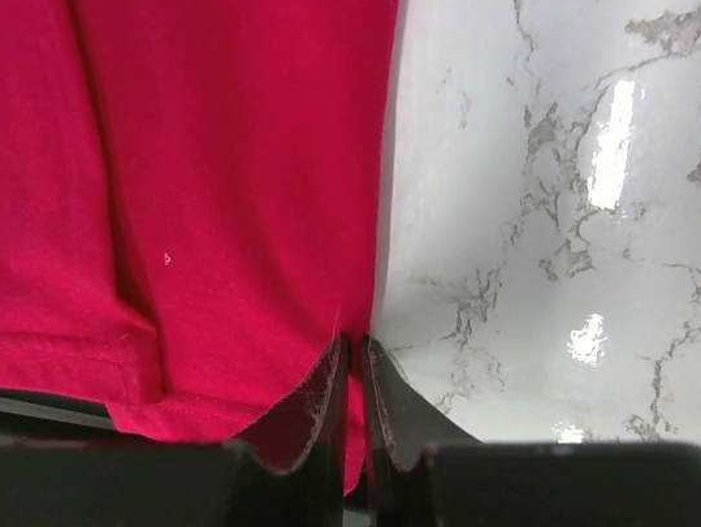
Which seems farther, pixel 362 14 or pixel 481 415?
pixel 481 415

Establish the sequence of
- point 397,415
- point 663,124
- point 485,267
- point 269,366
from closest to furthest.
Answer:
point 397,415 < point 663,124 < point 485,267 < point 269,366

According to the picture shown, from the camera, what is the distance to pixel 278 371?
0.16 metres

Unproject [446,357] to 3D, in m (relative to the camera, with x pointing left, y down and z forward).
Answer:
(-0.028, 0.027, 0.144)

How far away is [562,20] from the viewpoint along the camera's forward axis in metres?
0.11

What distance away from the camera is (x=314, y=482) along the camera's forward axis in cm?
4.2

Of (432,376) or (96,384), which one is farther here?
(96,384)

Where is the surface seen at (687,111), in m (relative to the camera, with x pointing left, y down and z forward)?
(-0.071, -0.032, 0.106)

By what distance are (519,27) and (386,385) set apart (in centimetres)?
8.2

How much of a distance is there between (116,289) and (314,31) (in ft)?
0.33

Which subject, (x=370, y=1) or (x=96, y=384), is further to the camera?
(x=96, y=384)

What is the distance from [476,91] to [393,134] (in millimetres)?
22

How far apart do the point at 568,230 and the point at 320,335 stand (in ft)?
0.24

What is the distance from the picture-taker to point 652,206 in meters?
0.11

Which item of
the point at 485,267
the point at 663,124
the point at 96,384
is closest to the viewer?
the point at 663,124

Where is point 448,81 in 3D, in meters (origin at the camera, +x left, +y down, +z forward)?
(-0.023, -0.042, 0.119)

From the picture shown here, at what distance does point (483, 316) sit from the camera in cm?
13.7

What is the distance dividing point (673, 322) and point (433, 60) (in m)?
0.09

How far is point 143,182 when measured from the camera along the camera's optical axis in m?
0.15

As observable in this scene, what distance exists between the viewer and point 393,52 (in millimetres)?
121

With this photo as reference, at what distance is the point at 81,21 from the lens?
13.9 cm

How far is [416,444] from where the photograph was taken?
0.247 feet
